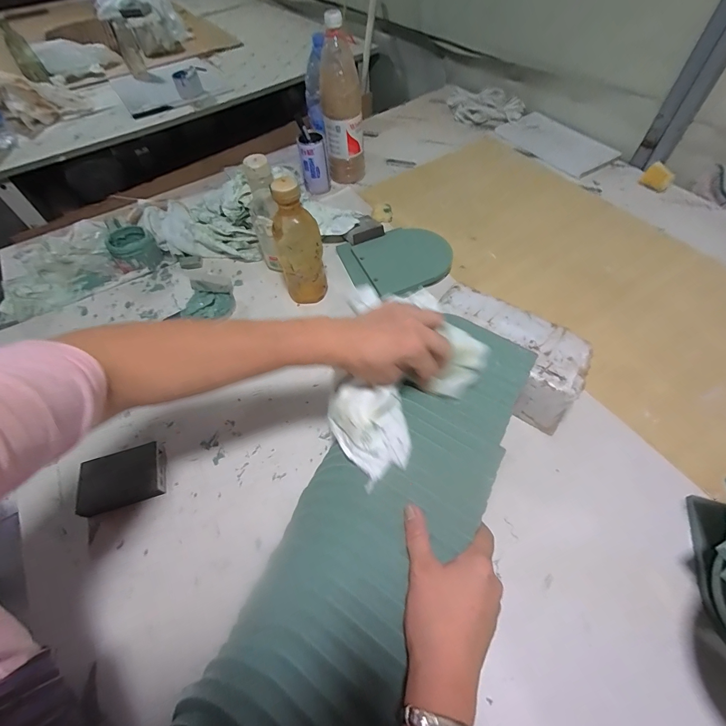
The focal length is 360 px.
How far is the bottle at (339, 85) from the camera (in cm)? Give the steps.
Edges: (333, 8), (347, 183)
True size ≈ 38.7 cm
Apparent size = √((347 − 333)² + (183 − 8)²) = 176 px
Depth = focal length × true size / apparent size = 360 × 38.7 / 176 = 79.2 cm
